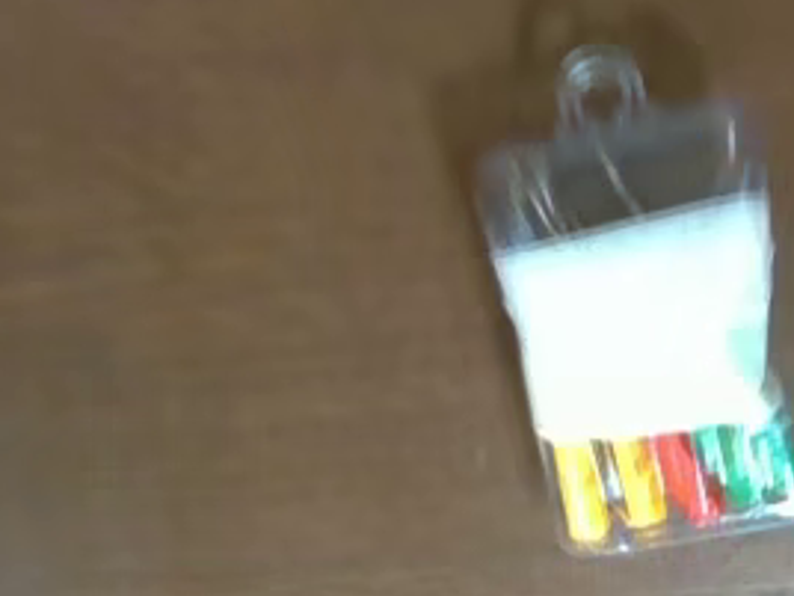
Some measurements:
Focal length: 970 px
length estimate for the small packet at (x=626, y=203) (m): 0.131
estimated width of the small packet at (x=626, y=203) (m): 0.063
camera-to-white label at (x=632, y=298) distance (m): 0.231
gripper opening for the white label at (x=632, y=298) (m): 0.060
the small packet at (x=626, y=203) depth from viewpoint (m): 0.233
